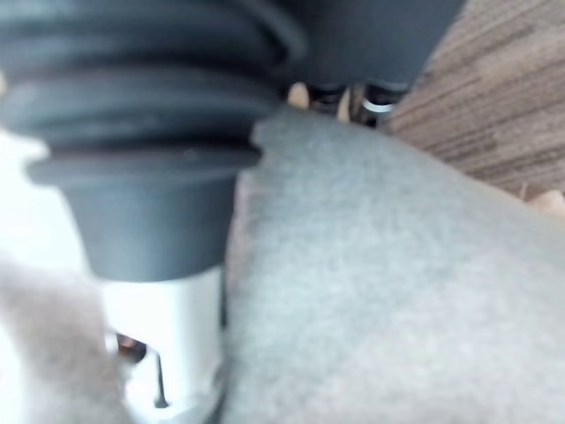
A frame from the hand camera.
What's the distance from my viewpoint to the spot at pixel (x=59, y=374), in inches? 3.5
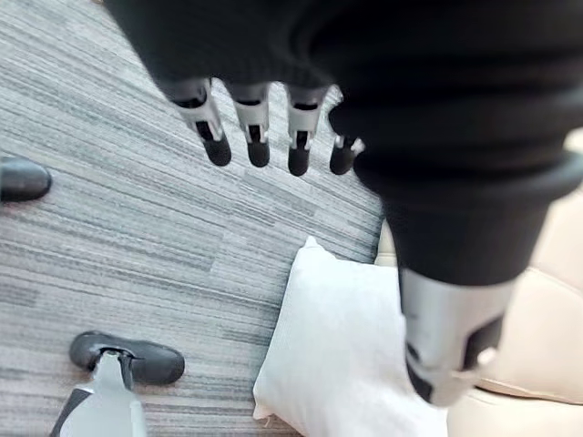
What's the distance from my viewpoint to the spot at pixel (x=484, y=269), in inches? 2.2
